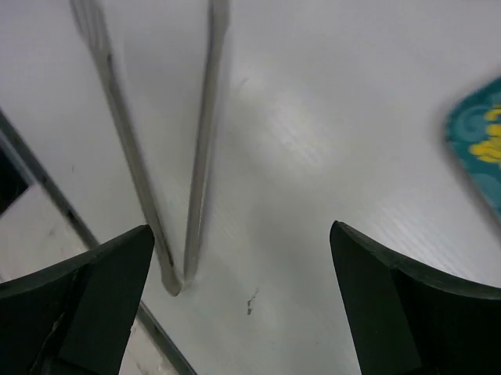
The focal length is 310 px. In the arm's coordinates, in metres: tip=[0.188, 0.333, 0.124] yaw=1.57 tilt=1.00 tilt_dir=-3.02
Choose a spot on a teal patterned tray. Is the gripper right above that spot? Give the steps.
Teal patterned tray: at (473, 123)
Going straight down, the gripper lands at: (268, 227)
Gap right in the picture ≈ 0.147 m
Gap up in the picture ≈ 0.071 m
Picture right, in the arm's axes = (cos(yaw), sin(yaw)) = (cos(1.57), sin(1.57)) = (0.001, 1.000)
Picture up, in the arm's axes = (-sin(yaw), cos(yaw)) = (-1.000, 0.001)
Move = gap right × picture right + gap up × picture up = 0.147 × (0.001, 1.000) + 0.071 × (-1.000, 0.001) = (-0.071, 0.147) m
New position = tip + move = (0.188, 0.333) + (-0.071, 0.147) = (0.117, 0.480) m
Distance to move = √((-0.071)² + 0.147²) = 0.163 m
Lined up (within 0.02 m)? 0.163 ≥ 0.02, so no
